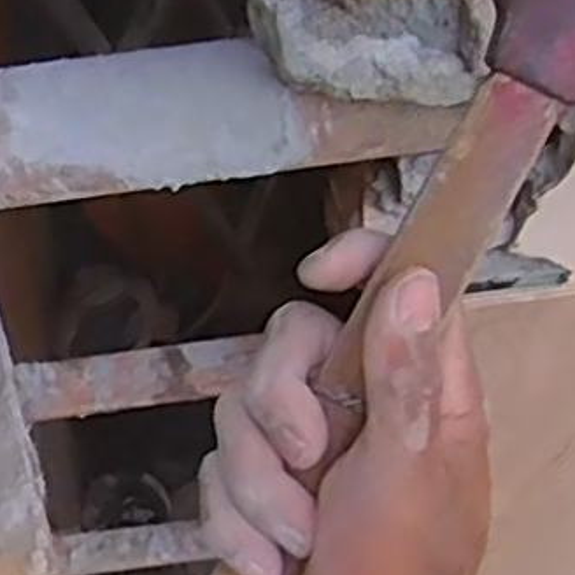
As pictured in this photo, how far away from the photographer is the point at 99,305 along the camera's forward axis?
109.02 inches

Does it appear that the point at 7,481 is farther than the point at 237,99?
Yes

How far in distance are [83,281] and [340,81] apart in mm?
2349

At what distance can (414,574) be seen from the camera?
0.286 metres

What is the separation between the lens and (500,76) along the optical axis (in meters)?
0.288

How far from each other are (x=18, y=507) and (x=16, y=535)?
0.082ft

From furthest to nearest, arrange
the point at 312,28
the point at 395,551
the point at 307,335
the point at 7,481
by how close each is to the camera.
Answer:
the point at 7,481, the point at 312,28, the point at 307,335, the point at 395,551

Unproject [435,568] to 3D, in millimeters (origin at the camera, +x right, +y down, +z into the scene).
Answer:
(41, 79, 290)

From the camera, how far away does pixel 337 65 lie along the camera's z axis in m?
0.483

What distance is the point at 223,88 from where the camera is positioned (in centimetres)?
52.4

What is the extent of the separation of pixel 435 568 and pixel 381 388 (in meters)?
0.054

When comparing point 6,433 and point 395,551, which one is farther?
point 6,433

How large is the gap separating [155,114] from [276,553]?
28.5 cm

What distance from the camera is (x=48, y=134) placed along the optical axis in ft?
1.685

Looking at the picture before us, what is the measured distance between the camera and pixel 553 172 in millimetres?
563

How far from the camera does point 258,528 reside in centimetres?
30.5

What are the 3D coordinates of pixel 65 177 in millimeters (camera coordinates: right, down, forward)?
(-115, -57, 523)

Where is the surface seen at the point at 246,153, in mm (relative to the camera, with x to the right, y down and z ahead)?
(-22, -70, 531)

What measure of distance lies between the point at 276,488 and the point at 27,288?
101.00 inches

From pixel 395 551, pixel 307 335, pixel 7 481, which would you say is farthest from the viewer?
pixel 7 481

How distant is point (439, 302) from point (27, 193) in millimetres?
301

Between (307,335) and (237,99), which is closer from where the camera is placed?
(307,335)

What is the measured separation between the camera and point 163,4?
225.8 cm
